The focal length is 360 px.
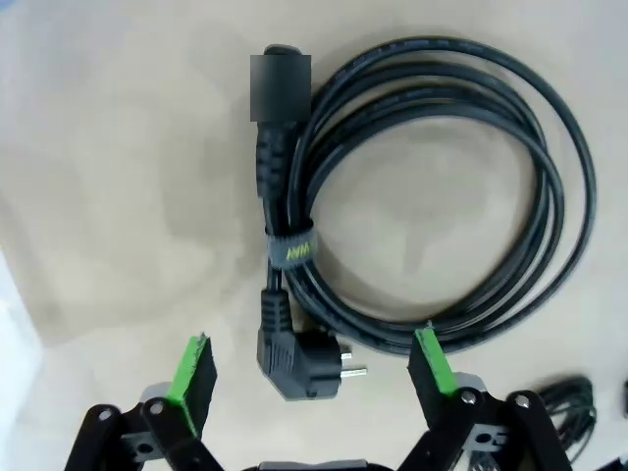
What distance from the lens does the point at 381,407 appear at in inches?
8.61

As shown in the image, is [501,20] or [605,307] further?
[605,307]

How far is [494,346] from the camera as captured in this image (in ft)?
0.661

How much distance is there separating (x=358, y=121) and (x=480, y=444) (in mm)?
126

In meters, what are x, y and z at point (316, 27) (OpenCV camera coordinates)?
(0.001, -0.088, 0.129)

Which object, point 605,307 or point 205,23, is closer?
point 205,23

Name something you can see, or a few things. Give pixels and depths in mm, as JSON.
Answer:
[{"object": "power plug", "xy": [306, 358], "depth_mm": 163}, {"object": "dark strap", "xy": [290, 248], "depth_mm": 143}]

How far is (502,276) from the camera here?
0.173 metres

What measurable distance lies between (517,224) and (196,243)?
0.165m

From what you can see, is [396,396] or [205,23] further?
[396,396]

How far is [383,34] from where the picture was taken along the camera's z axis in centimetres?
13.1

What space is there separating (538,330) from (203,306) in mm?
210

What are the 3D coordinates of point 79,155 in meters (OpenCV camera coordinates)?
(-0.115, -0.042, 0.145)

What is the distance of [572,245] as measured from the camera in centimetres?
17.4

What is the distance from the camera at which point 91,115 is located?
138mm

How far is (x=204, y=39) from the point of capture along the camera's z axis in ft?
0.424

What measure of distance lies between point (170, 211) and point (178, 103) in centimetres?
5.1

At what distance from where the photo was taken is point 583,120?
0.144m
